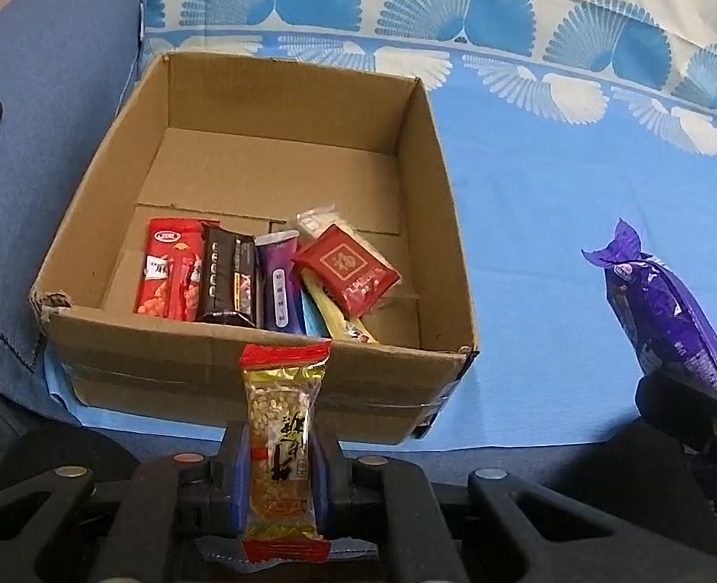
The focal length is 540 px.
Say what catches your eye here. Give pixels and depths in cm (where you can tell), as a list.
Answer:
- blue cover [586,253]
- red square packet [348,265]: 42.5 cm
- open cardboard box [90,224]: 37.8 cm
- red pack [168,280]: 42.6 cm
- gold peanut bar [282,436]: 14.1 cm
- dark bar [232,274]: 43.2 cm

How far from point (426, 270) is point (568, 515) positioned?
370 millimetres

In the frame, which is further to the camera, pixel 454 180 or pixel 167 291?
pixel 454 180

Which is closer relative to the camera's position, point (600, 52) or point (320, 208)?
point (320, 208)

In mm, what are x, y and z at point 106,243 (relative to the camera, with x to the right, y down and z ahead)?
(-208, -42, 415)

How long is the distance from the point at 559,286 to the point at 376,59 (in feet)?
1.495

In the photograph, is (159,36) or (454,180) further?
(159,36)

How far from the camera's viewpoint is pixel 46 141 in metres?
0.390

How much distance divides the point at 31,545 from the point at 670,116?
3.623 feet

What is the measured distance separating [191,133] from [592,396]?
50.3 centimetres

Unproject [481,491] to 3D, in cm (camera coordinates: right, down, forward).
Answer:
(2.3, 3.6, 9.2)

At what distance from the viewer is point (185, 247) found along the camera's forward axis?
0.452 metres

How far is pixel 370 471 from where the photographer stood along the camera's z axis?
9.9 centimetres

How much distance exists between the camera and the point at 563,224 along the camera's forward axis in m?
0.622

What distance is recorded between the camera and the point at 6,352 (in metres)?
0.301

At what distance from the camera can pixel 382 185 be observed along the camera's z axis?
1.861 ft

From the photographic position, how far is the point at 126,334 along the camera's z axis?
30.1 centimetres

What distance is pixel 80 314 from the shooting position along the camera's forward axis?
292 mm
